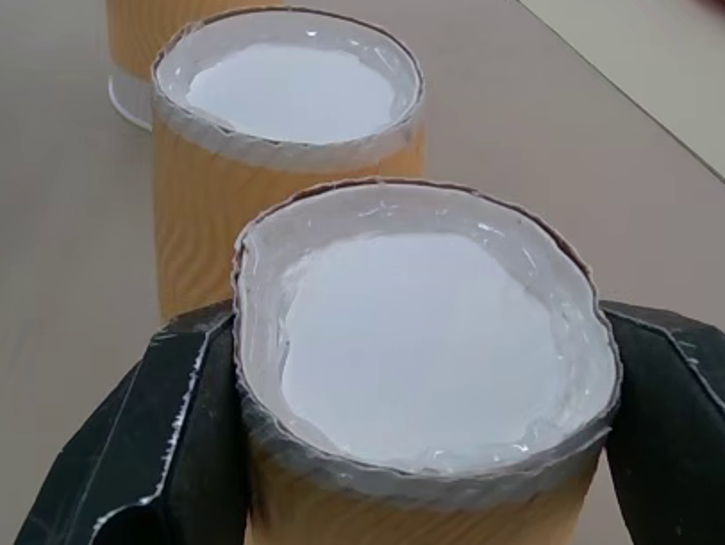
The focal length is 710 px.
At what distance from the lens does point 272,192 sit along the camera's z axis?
132mm

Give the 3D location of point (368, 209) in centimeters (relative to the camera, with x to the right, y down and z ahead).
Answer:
(0.1, -1.0, 11.3)

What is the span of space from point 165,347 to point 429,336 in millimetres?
34

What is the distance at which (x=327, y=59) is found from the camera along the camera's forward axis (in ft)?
0.498

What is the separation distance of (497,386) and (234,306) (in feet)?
0.120

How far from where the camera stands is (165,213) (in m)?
0.152

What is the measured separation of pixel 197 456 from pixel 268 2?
0.206 meters

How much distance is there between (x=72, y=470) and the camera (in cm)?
6.5

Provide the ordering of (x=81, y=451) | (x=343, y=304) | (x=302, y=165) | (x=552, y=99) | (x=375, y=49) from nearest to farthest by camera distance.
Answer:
(x=81, y=451)
(x=343, y=304)
(x=302, y=165)
(x=375, y=49)
(x=552, y=99)

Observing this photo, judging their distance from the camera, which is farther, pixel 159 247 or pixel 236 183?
pixel 159 247

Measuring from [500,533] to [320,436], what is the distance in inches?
0.92

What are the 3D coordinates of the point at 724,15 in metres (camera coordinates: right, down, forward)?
(0.201, -0.143, 0.389)

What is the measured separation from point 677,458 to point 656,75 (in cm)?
30.2

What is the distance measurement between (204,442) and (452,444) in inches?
1.07

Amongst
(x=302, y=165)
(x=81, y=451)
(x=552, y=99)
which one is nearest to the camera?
(x=81, y=451)

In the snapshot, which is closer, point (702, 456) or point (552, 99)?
point (702, 456)

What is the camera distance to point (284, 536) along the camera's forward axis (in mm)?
86

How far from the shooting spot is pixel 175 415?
0.069m

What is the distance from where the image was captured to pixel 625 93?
0.322 metres

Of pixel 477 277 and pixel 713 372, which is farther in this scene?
pixel 477 277

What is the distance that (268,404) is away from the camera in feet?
0.266

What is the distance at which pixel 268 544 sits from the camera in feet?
0.294

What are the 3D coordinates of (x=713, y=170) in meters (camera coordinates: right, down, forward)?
(0.143, -0.042, 0.286)
